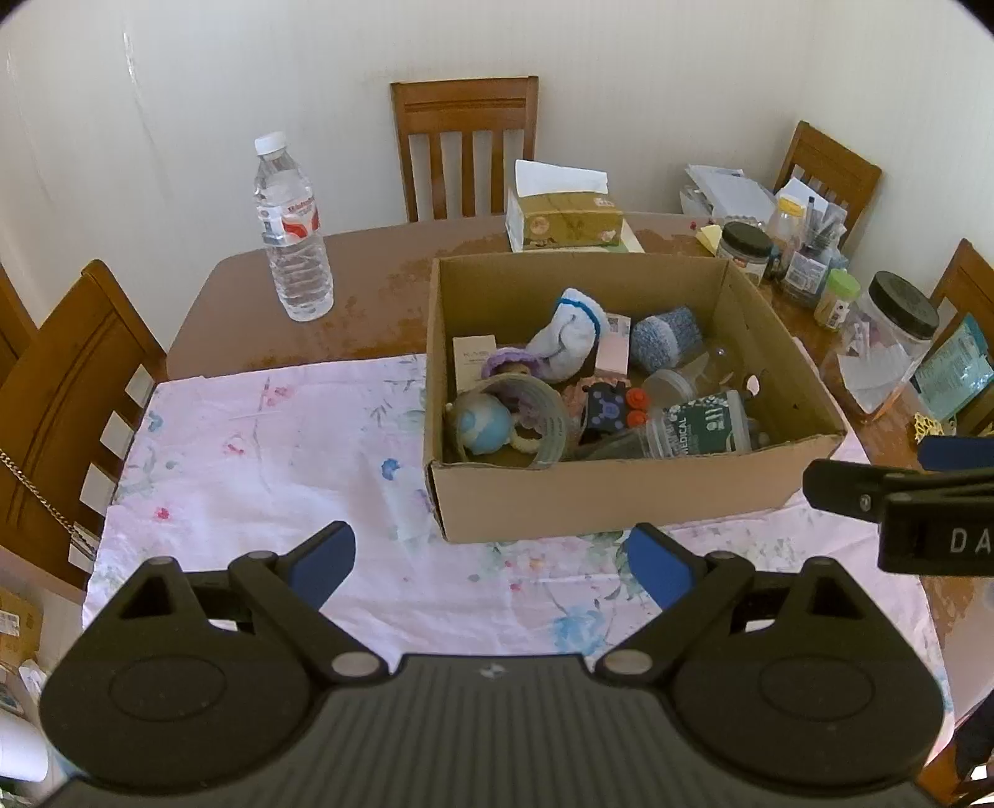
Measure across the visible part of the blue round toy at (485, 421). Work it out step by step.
Actual span ~ 4.8 cm
Opposite edges: (454, 425), (513, 419)
Span in pixels = sqrt((513 - 454)**2 + (425 - 419)**2) = 59 px
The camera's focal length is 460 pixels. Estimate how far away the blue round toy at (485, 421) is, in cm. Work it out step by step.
Depth = focal length * actual span / span in pixels = 460 * 4.8 / 59 = 37.4 cm
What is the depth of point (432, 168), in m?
1.14
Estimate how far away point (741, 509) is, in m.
0.33
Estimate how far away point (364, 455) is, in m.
0.38
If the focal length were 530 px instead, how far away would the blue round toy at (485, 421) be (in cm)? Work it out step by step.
Depth = focal length * actual span / span in pixels = 530 * 4.8 / 59 = 43.1 cm
